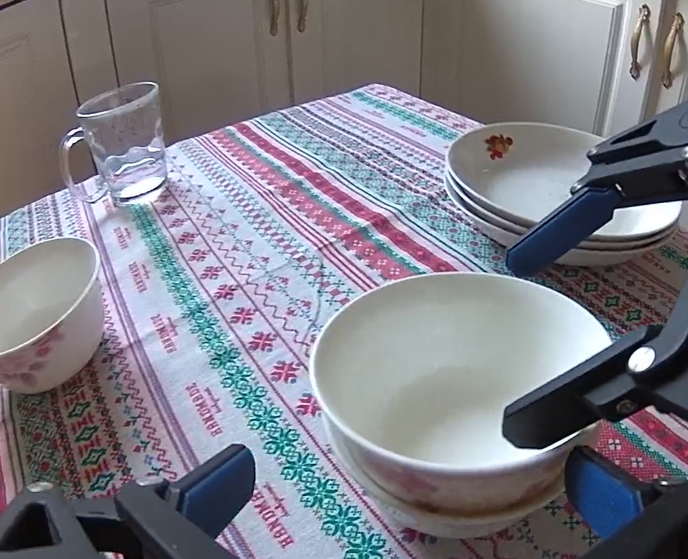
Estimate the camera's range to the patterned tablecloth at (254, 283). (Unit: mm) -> Around 334 millimeters.
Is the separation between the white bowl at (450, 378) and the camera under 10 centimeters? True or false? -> False.
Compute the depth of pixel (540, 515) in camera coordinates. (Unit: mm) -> Around 189 millimeters.
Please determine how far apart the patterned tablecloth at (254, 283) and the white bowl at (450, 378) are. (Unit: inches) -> Around 7 inches.
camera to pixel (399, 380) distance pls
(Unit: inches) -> Around 8 inches.
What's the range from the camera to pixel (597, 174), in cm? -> Around 19 centimeters.
